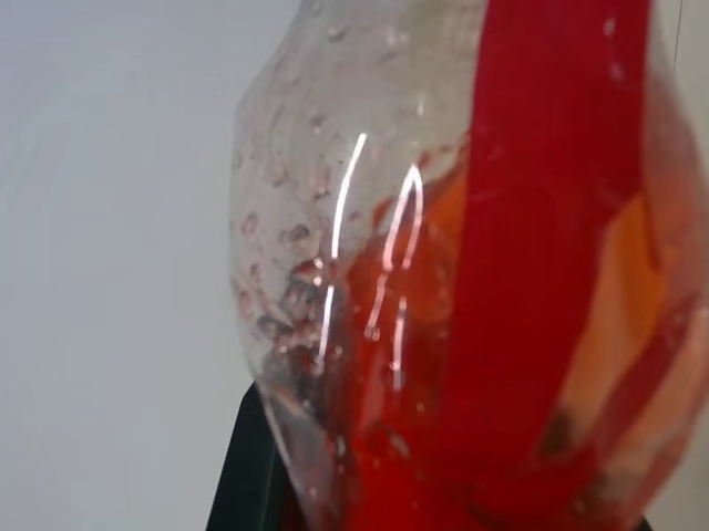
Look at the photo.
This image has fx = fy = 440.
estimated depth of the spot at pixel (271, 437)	6 cm.
